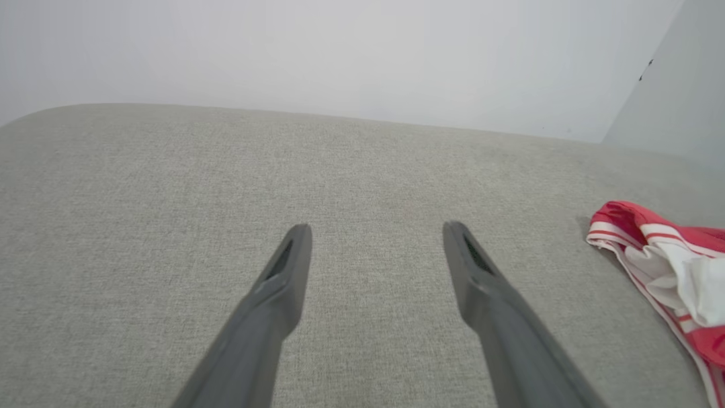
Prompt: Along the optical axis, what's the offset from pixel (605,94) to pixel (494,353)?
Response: Around -60.0 centimetres.

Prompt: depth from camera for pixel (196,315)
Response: Around 20.0 centimetres.

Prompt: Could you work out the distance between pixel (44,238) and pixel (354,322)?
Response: Around 22.2 centimetres.

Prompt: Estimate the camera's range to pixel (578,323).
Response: Around 22.3 centimetres.

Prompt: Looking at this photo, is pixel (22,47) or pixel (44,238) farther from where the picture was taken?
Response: Pixel (22,47).

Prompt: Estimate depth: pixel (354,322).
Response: Around 20.6 centimetres.

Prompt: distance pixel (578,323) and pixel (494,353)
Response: Around 20.2 centimetres.

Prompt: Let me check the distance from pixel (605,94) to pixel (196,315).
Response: Around 84.0 centimetres.

